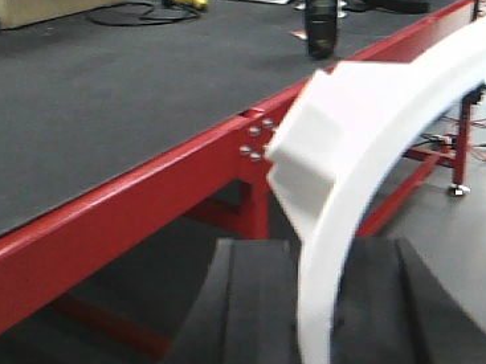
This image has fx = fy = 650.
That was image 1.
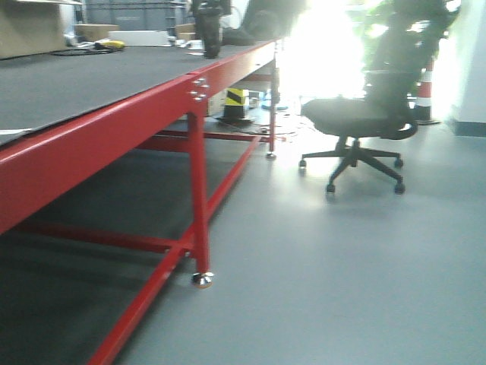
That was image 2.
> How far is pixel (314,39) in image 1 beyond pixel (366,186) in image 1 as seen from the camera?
It's 129.1 cm farther away.
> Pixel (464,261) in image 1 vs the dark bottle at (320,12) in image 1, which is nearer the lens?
I'd say the dark bottle at (320,12) in image 1.
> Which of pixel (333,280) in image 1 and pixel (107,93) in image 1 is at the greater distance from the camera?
Pixel (107,93) in image 1, it's more distant.
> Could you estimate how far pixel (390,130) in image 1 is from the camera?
Approximately 8.9 cm.
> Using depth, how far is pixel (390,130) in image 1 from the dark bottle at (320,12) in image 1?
They're about 132.9 cm apart.
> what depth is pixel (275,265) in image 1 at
10.9 cm from the camera.
